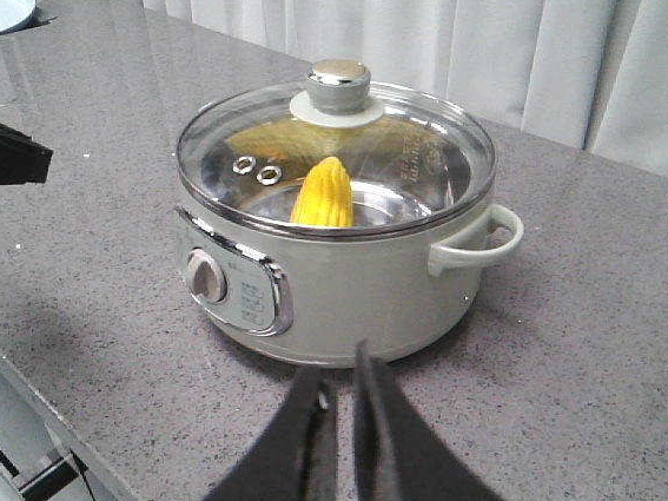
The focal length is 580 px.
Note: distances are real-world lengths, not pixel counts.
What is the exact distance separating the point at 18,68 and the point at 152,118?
30.4 centimetres

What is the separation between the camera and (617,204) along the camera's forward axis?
2.071ft

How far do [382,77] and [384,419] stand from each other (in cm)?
84.8

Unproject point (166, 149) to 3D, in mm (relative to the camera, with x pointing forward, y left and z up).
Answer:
(719, 207, 125)

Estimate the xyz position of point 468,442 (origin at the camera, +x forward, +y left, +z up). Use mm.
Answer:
(393, -90, -129)

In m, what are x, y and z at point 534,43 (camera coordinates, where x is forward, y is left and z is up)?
(0.699, -0.240, 0.248)

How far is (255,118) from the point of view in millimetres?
496

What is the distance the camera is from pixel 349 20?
869mm

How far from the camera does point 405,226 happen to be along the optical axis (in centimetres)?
35.2

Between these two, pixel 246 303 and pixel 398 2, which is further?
pixel 398 2

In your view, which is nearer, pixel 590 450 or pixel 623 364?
pixel 590 450

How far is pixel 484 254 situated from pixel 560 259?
232mm

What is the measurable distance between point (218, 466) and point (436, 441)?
1.069 ft

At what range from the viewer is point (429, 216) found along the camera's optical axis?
14.16 inches

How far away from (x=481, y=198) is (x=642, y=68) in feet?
1.267

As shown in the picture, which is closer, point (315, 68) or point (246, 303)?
point (246, 303)

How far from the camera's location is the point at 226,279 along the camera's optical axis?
38.1 cm

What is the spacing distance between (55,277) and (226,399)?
0.713 feet

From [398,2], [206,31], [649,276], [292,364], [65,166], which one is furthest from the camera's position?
[206,31]

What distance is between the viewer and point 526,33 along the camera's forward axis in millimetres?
700

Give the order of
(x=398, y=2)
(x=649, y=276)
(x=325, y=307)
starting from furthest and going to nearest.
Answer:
(x=398, y=2), (x=649, y=276), (x=325, y=307)

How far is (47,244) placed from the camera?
560mm

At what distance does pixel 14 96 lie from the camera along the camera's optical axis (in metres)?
0.834
